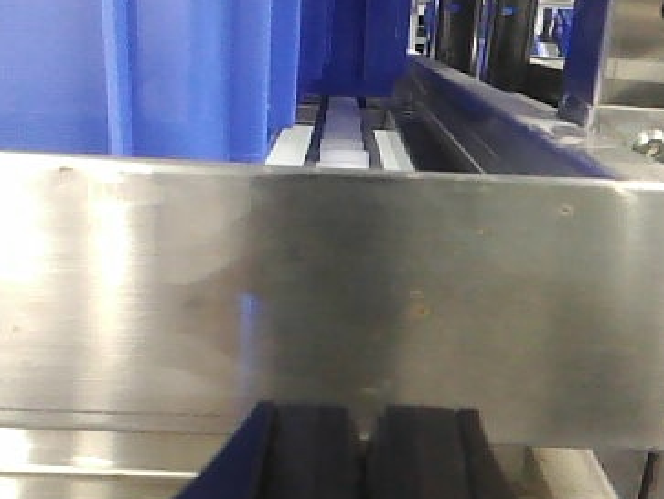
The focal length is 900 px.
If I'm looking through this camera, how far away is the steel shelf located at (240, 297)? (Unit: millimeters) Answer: 226 millimeters.
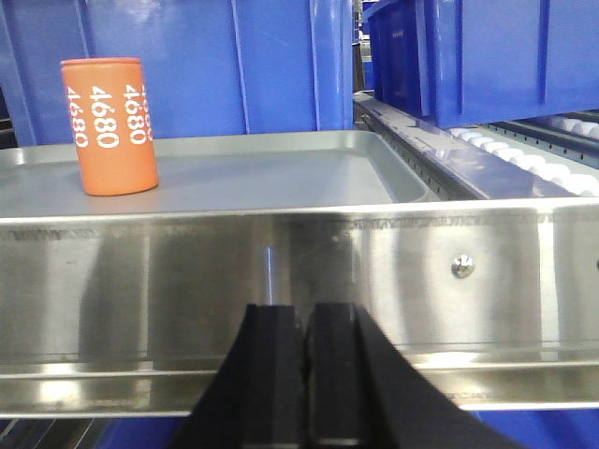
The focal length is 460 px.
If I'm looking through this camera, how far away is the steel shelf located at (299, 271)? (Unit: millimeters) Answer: 202 millimeters.
